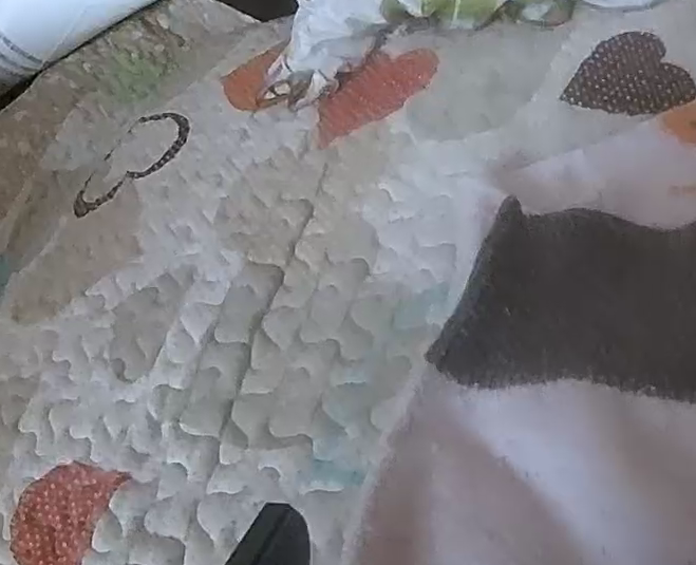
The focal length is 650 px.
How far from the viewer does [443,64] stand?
1.279 feet

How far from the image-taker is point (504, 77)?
1.170ft

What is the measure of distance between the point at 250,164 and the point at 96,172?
0.18 meters

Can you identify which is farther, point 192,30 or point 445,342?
point 192,30

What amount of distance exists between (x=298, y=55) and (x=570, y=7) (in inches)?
7.38

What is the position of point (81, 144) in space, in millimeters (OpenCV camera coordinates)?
(-251, -128, 559)

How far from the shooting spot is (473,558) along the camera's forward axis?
0.16 metres

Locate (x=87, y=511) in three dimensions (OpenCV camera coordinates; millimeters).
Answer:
(-121, 96, 261)

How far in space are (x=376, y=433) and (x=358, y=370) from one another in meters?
0.03

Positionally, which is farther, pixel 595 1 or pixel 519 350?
pixel 595 1

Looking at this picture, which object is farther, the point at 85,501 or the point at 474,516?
the point at 85,501

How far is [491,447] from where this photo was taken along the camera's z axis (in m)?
0.17

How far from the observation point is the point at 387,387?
0.804ft

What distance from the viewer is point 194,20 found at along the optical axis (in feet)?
2.13

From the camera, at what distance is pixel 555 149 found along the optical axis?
302 mm

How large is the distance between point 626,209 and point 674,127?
0.192 feet

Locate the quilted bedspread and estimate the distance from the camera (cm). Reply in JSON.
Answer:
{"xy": [181, 318], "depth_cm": 31.8}

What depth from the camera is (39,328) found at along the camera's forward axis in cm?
37.9
